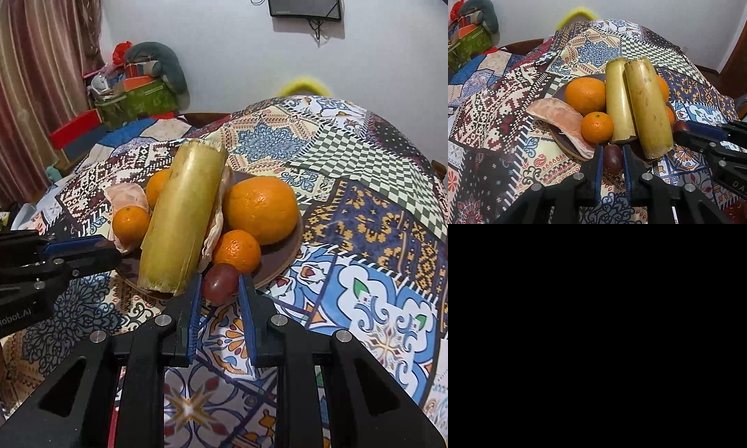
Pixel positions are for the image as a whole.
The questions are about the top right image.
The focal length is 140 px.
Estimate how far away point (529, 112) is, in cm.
14.1
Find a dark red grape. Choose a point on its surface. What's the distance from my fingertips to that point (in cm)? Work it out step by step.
Where the fingertips would meet: at (613, 150), depth ≈ 13.1 cm
Dark red grape: at (613, 160), depth ≈ 11.0 cm
Forward = object depth - fingertip depth = 11.0 - 13.1 = -2.1 cm
Right of the fingertips ≈ -0.1 cm
Down from the fingertips ≈ 0.3 cm
Total distance = √(forward² + right² + down²) = √((-2.1)² + (-0.1)² + 0.3²) = 2.1 cm
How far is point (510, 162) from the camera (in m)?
0.126
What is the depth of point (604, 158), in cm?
11.4
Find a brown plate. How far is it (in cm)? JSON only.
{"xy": [566, 142], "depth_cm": 14.9}
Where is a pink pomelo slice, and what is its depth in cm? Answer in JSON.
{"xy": [561, 117], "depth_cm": 15.0}
